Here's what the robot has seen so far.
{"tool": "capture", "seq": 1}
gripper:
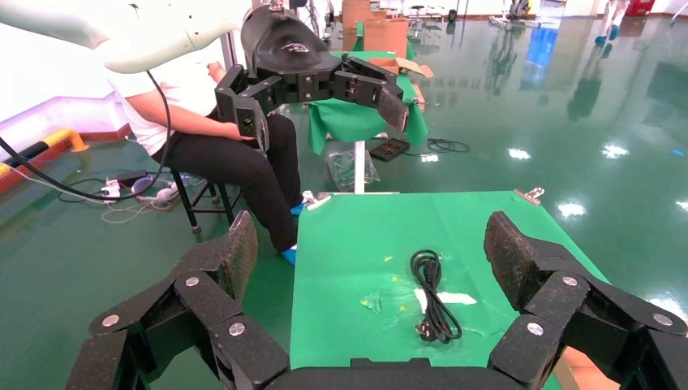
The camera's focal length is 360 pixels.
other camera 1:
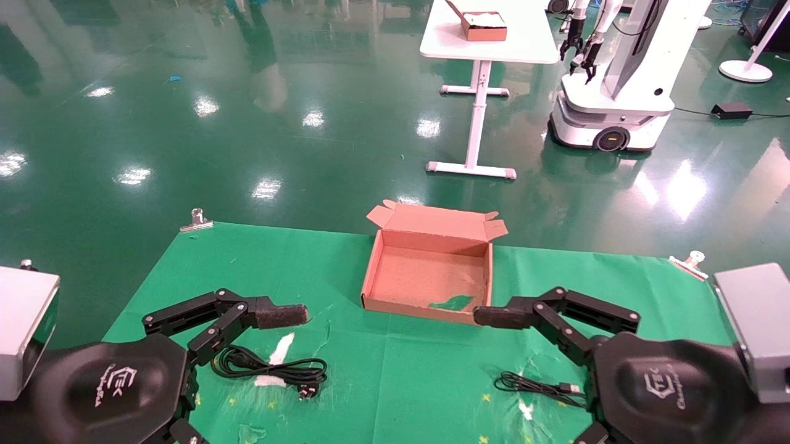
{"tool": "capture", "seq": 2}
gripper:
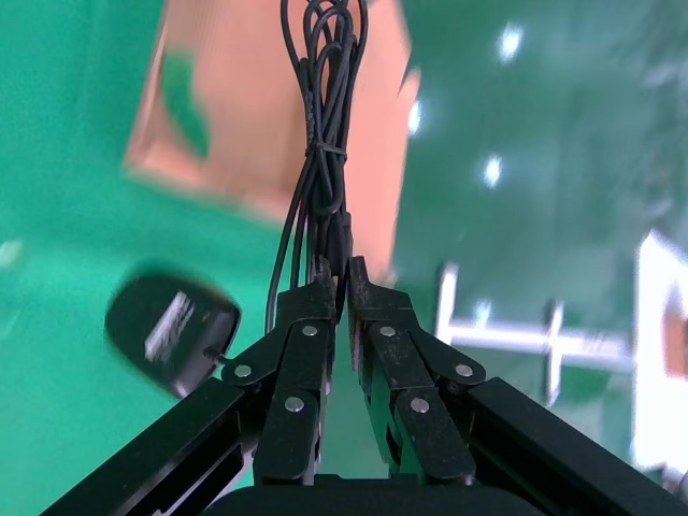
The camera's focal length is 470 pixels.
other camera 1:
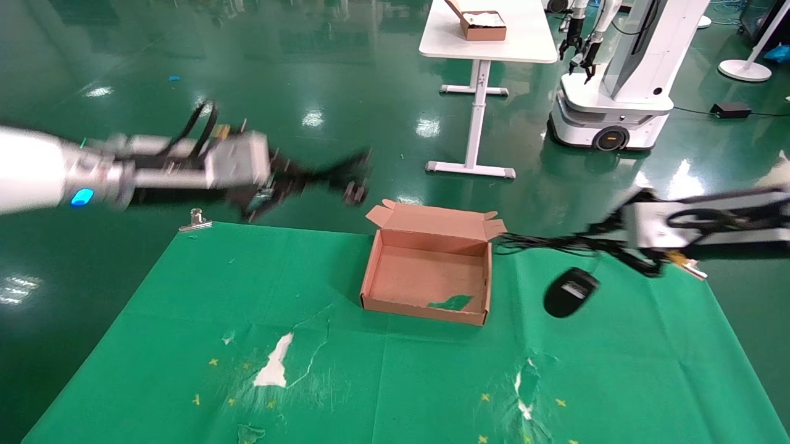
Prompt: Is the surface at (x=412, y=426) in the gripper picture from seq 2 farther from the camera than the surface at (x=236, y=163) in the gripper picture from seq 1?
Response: no

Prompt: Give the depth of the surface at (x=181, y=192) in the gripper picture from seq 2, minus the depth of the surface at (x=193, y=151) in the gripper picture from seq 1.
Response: -647mm

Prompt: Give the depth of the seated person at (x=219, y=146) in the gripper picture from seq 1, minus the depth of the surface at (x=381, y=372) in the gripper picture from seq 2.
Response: 906mm

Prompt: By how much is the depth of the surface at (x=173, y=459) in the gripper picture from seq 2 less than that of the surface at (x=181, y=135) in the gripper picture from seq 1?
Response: 913mm

